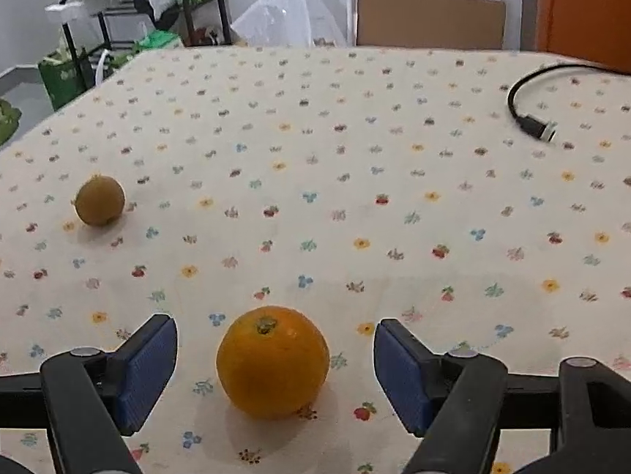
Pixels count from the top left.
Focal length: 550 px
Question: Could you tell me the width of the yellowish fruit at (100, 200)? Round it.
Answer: 1 in

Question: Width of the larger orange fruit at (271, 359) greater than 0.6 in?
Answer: yes

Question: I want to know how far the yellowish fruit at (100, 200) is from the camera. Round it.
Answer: 11 in

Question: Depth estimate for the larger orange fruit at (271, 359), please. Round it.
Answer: 7 in

